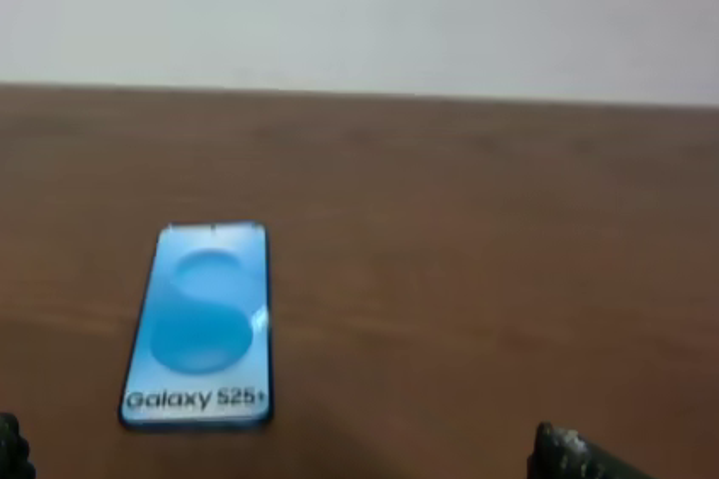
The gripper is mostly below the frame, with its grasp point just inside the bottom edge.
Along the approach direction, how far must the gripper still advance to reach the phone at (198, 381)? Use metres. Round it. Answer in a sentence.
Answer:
Projected onto the approach axis, the distance from the fingertips to the phone comes to 0.15 m.
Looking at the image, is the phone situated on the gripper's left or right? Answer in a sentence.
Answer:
The lateral correction needed for the phone is to the left.
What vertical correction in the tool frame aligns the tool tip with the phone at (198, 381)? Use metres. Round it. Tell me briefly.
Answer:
It's 0.10 m down.
